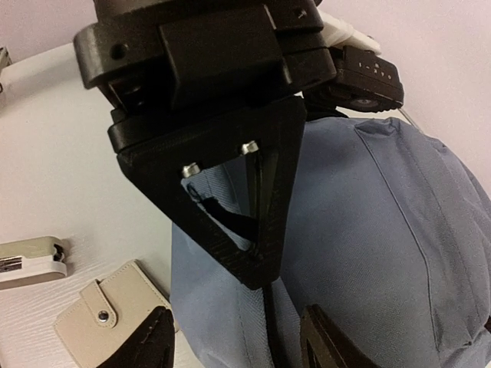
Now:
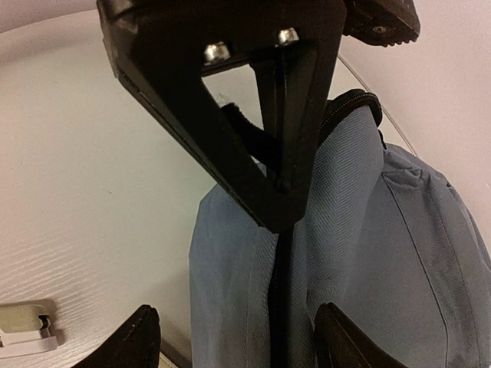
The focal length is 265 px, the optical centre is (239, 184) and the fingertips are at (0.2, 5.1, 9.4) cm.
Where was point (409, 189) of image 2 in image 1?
[382, 138]
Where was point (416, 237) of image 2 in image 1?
[391, 181]
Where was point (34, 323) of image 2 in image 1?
[48, 250]
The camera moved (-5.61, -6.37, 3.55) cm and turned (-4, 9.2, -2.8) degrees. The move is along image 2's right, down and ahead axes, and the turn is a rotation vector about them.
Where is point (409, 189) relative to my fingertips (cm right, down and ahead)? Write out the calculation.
In image 1: (382, 138)
Lens distortion: too large to triangulate
Depth by eye ≈ 22.9 cm
Right of the camera ≈ 17.0 cm
Down from the camera ≈ 0.5 cm
Offset = (right, down, depth) - fingertips = (17.0, 0.5, 22.9) - (0.2, 5.1, 9.4) = (16.8, -4.6, 13.5) cm
Between the fingers? no
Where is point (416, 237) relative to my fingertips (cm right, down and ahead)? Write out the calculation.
In image 1: (391, 181)
Lens distortion: too large to triangulate
Depth by eye ≈ 20.3 cm
Right of the camera ≈ 16.2 cm
Down from the camera ≈ 4.8 cm
Offset = (right, down, depth) - fingertips = (16.2, 4.8, 20.3) - (0.2, 5.1, 9.4) = (16.0, -0.3, 10.9) cm
Between the fingers? no
